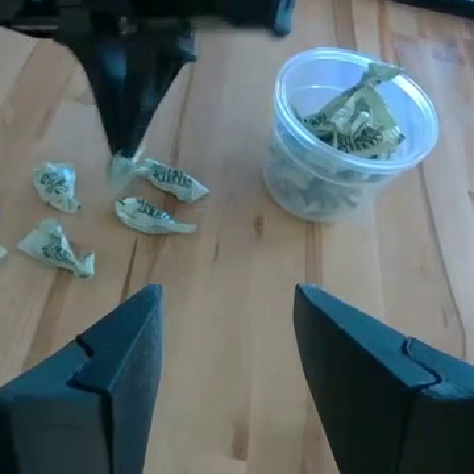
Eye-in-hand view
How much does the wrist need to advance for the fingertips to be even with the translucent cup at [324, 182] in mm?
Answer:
169 millimeters
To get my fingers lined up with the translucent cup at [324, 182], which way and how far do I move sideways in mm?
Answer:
Right 69 millimeters
